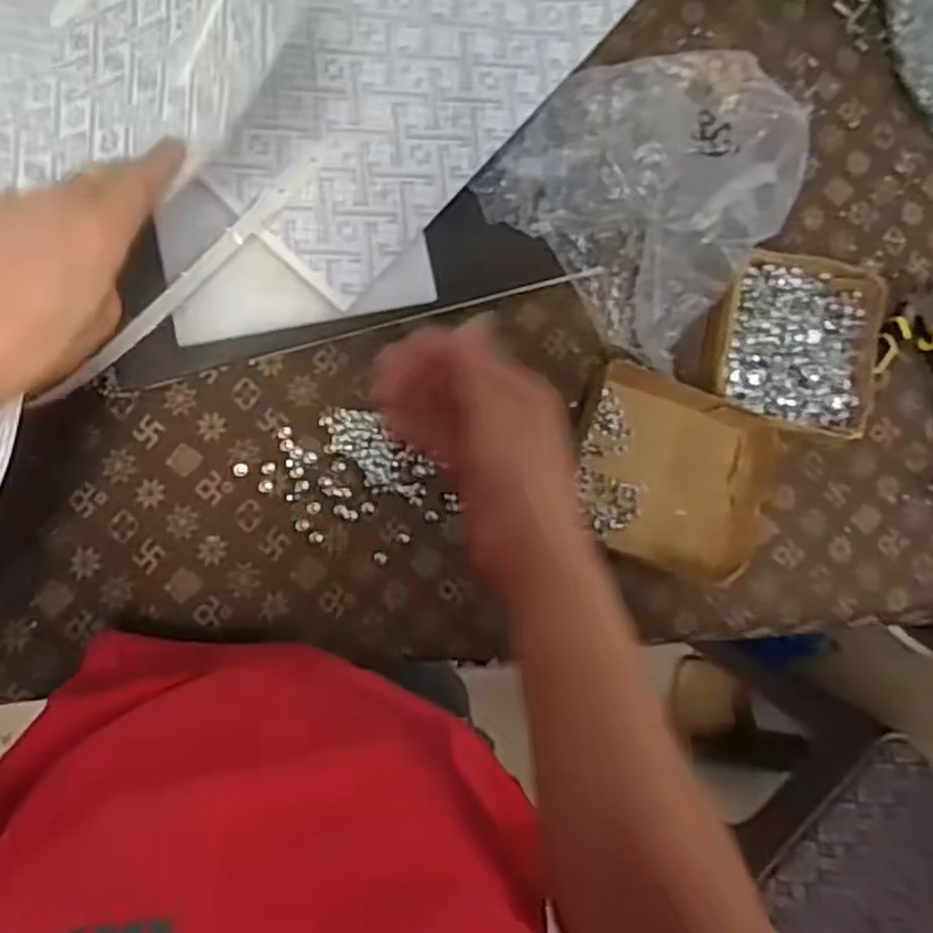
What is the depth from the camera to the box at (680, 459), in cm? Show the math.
Edge pixels: (580, 445), (764, 512)
Real size across the line of sight ≈ 15.3 cm
Size in pixels = √((764 − 580)² + (512 − 445)²) = 196 px
Focal length ≈ 820 px
Depth = focal length × real size / size in pixels = 820 × 15.3 / 196 = 64.0 cm
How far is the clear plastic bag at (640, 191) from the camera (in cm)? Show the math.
Edge pixels: (804, 105), (597, 334)
Real size across the line of sight ≈ 24.8 cm
Size in pixels = √((804 − 597)² + (334 − 105)²) = 309 px
Depth = focal length × real size / size in pixels = 820 × 24.8 / 309 = 65.8 cm
